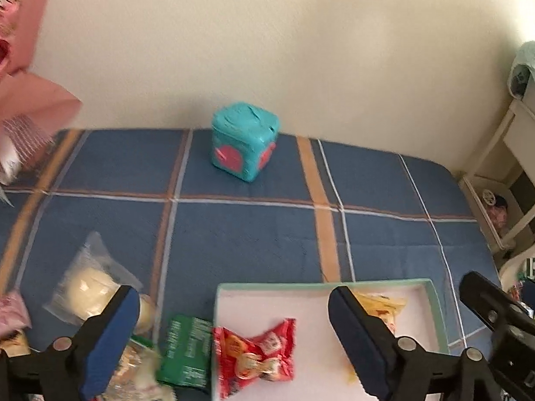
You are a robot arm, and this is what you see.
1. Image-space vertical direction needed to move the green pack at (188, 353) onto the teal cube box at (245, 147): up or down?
up
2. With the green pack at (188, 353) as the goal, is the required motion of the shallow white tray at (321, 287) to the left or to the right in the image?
left
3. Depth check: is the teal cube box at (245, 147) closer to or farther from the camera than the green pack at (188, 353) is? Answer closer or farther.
farther
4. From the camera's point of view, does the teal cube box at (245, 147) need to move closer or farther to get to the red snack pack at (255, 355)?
closer
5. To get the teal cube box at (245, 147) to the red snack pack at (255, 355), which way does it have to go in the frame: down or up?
down
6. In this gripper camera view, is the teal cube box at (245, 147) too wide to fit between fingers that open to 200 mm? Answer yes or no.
no
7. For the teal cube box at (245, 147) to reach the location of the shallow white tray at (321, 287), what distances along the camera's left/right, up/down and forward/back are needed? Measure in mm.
89 mm to the right / 178 mm down / 53 mm back
